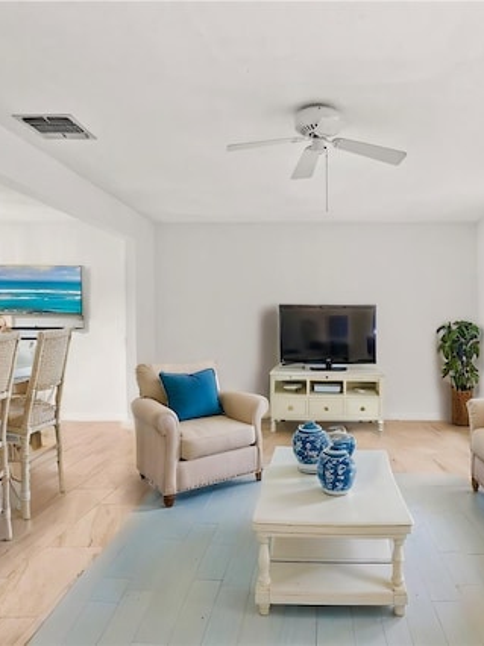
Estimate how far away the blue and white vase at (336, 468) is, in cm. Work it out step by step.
Edges: (334, 446), (334, 495)
Actual span ≈ 22.7 cm
Span in the image = 495 - 446 = 49 px
Focal length ≈ 500 px
Distance = focal length × actual span / span in the image = 500 × 22.7 / 49 = 231.6 cm
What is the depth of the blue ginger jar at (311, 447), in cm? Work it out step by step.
Edges: (311, 421), (311, 474)
Actual span ≈ 28.2 cm
Span in the image = 474 - 421 = 53 px
Distance = focal length × actual span / span in the image = 500 × 28.2 / 53 = 266.0 cm
